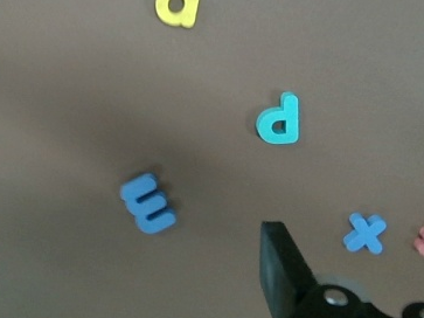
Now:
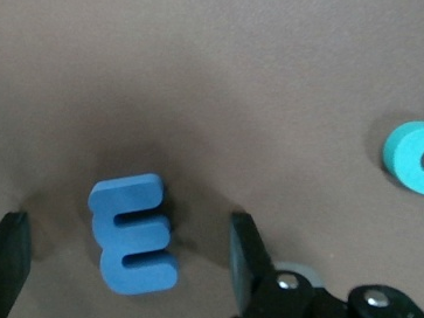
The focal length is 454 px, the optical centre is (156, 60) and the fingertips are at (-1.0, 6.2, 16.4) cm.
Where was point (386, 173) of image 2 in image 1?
[259, 138]
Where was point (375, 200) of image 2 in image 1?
[259, 152]
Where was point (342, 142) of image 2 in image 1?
[235, 129]
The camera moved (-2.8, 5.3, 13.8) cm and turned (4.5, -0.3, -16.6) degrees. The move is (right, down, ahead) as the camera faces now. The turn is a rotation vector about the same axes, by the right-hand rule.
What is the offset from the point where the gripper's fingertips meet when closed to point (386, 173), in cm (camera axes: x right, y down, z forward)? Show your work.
Match in image 1: (259, 138)
Lens distortion: small
With the camera's turn undone = (259, 138) rotated by (-4.5, 0.3, 16.6) degrees = (231, 202)
Shift in x = 231 − 386 = -155 px
Pixels from centre = 231 − 156 = 75 px
Depth = (focal length × move right − pixels from centre × move ahead) / shift = (454 × (-2.8) − 75 × 13.8) / (-155) = (-1271.2 − 1035) / (-155) = -2306.2 / (-155) = 14.9 cm
Right of the camera = (x − centre x) × depth / focal length = (386 − 156) × 14.9 / 454 = 7.5 cm
Down from the camera = (y − centre y) × depth / focal length = (173 − 60) × 14.9 / 454 = 3.7 cm
From the fingertips = (right, down, depth) − fingertips = (7.5, 3.7, 14.9) − (-1.0, 6.2, 16.4) = (8.5, -2.5, -1.5) cm
Would closing now pinch that exact spot? no
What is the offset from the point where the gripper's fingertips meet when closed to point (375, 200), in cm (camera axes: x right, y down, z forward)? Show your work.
Match in image 1: (259, 152)
Lens distortion: small
With the camera's turn undone = (259, 152) rotated by (-4.5, 0.3, 16.6) degrees = (227, 216)
Shift in x = 227 − 375 = -148 px
Pixels from centre = 227 − 156 = 71 px
Depth = (focal length × move right − pixels from centre × move ahead) / shift = (454 × (-2.8) − 71 × 13.8) / (-148) = (-1271.2 − 979.8) / (-148) = -2251 / (-148) = 15.2 cm
Right of the camera = (x − centre x) × depth / focal length = (375 − 156) × 15.2 / 454 = 7.3 cm
Down from the camera = (y − centre y) × depth / focal length = (200 − 60) × 15.2 / 454 = 4.7 cm
From the fingertips = (right, down, depth) − fingertips = (7.3, 4.7, 15.2) − (-1.0, 6.2, 16.4) = (8.3, -1.5, -1.2) cm
Would closing now pinch that exact spot? no
